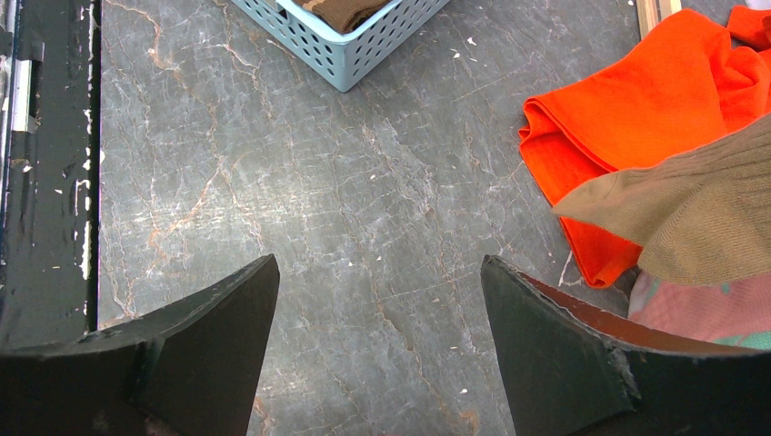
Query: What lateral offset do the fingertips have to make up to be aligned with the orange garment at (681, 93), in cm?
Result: right: 26.6cm
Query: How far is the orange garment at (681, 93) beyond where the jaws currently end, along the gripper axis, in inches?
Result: 8.8in
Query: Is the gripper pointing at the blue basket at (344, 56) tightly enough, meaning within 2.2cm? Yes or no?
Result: no
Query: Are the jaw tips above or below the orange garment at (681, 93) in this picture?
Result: below
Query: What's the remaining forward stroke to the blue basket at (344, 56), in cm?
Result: 20.5cm
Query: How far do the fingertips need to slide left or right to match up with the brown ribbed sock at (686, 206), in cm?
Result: right: 14.2cm
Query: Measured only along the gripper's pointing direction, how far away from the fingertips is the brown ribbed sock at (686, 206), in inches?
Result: 1.5in
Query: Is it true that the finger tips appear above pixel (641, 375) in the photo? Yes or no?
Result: yes
